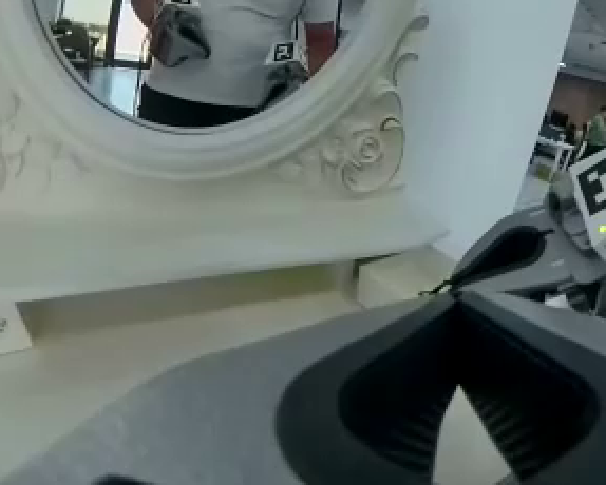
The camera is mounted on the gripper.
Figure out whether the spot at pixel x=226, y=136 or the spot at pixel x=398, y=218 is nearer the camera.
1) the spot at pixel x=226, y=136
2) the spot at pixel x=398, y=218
1
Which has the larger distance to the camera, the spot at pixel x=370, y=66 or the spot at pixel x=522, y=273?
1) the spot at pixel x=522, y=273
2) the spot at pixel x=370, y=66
2
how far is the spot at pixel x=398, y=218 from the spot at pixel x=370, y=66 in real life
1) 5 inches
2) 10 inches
2
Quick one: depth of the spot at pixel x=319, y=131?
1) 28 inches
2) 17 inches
2
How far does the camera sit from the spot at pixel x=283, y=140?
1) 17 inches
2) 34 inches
1
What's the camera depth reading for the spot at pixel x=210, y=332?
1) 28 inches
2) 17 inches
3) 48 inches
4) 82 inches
2
